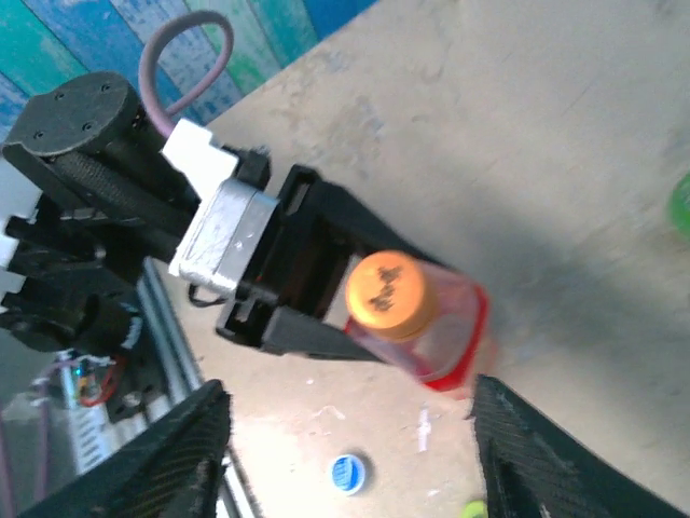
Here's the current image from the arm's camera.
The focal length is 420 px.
If the orange cap located at 389,294 were turned to face the green bottle located at 679,204, would it be facing to the right or left in the photo?
Right.
Pulled directly away from the camera, would the orange cap located at 389,294 lead the way ahead of the green bottle located at 679,204?
No.
After a horizontal mirror of the image, is the orange cap located at 389,294 found to the right or left of the green bottle located at 679,204?
Right.
A rangefinder aimed at the orange cap located at 389,294 accidentally measured the green bottle located at 679,204 instead. Is the resulting reading for the orange cap located at 389,294 too low or too high?
Too high.
